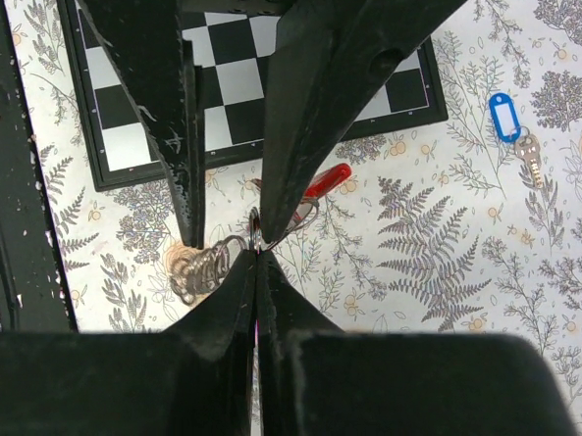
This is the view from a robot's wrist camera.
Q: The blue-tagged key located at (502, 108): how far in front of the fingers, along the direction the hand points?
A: roughly 24.9 cm
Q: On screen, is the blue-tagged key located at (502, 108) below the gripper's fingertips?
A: no
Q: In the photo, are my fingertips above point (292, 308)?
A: yes
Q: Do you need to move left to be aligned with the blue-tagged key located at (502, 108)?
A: no
